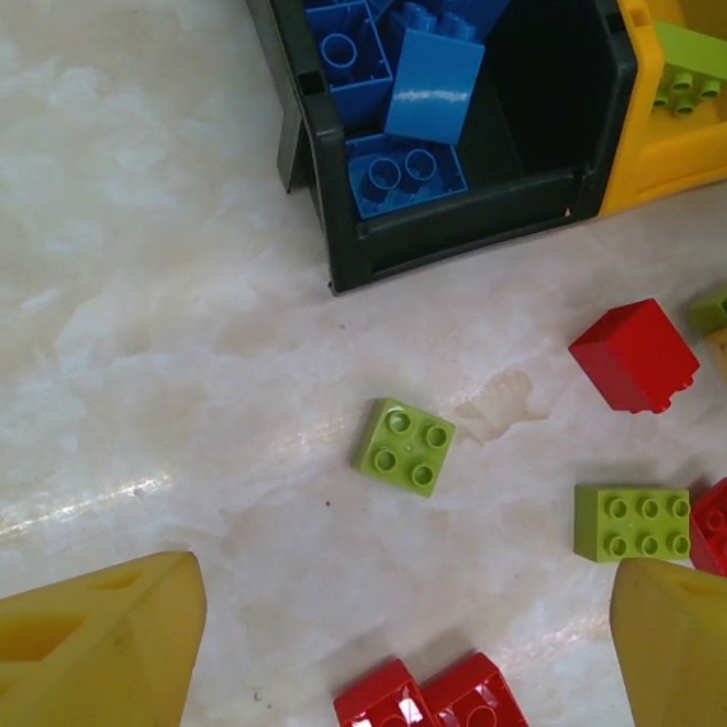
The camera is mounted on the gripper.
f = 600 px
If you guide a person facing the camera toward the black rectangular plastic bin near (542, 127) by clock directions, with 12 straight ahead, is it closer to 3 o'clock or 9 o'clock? 9 o'clock
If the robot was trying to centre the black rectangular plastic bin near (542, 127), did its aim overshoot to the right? no
